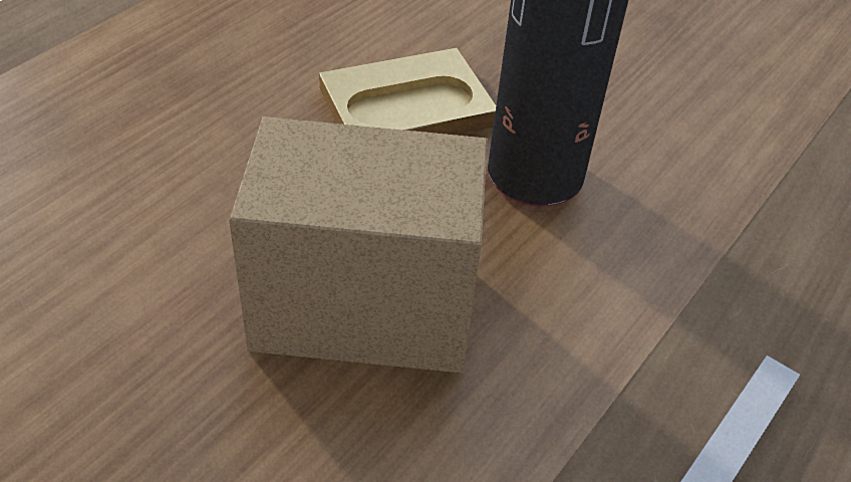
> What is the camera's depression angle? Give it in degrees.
47
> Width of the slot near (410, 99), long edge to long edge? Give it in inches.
1.3
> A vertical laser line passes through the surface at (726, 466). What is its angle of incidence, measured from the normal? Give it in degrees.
0
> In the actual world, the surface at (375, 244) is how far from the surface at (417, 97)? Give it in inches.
8.0
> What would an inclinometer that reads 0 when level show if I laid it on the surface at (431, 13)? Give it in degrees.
0
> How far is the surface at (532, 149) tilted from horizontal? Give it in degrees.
90
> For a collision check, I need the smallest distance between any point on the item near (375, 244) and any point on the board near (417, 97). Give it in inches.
3.0
